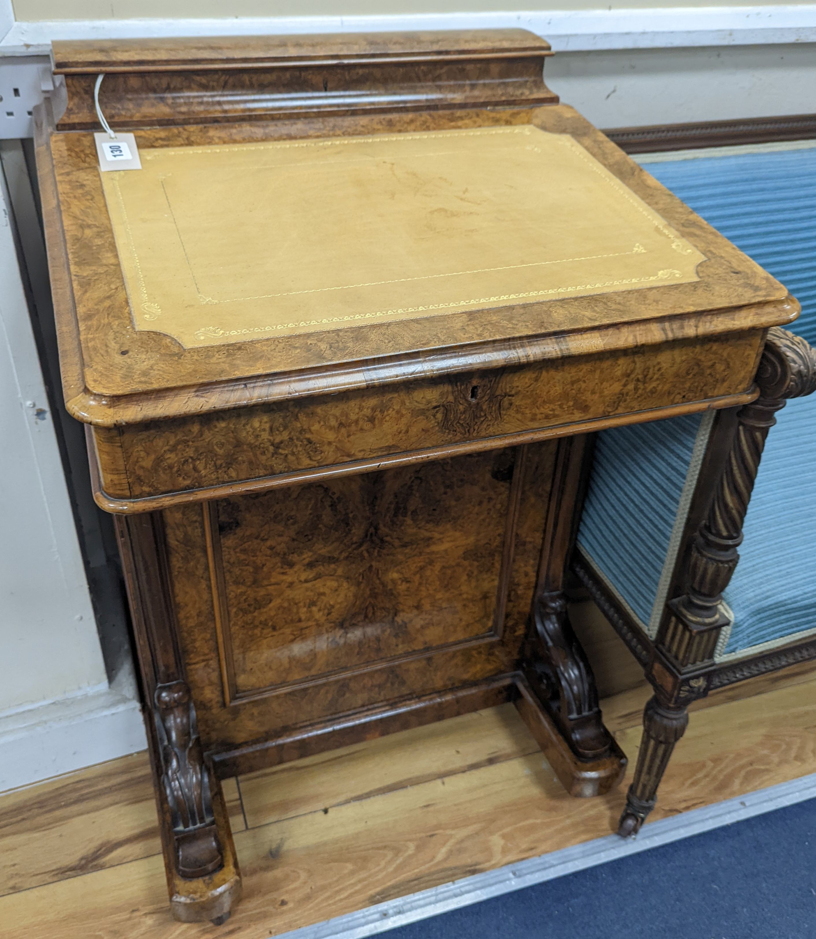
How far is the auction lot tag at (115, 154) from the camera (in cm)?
117.4
